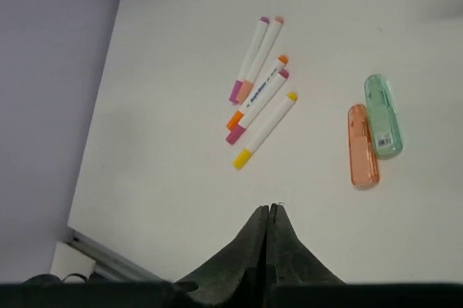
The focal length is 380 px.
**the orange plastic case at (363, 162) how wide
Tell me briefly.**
The orange plastic case at (363, 162) is approximately 2.3 cm in width.

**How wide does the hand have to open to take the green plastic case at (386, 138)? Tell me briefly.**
The green plastic case at (386, 138) measures 2.4 cm across.

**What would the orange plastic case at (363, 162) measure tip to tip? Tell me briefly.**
The estimated length of the orange plastic case at (363, 162) is 8.3 cm.

